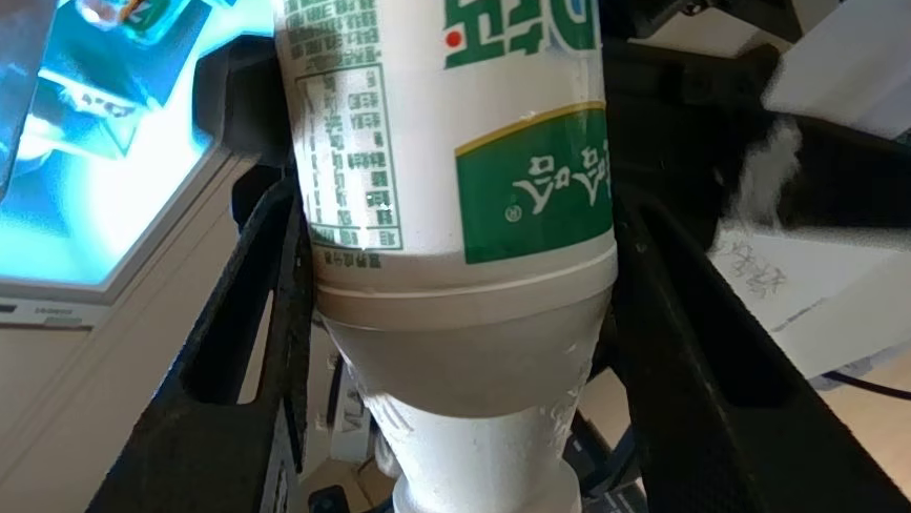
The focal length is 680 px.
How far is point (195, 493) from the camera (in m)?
0.061
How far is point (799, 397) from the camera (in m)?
0.070
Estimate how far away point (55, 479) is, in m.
1.316
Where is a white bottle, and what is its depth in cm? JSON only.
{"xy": [453, 156], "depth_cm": 8.5}
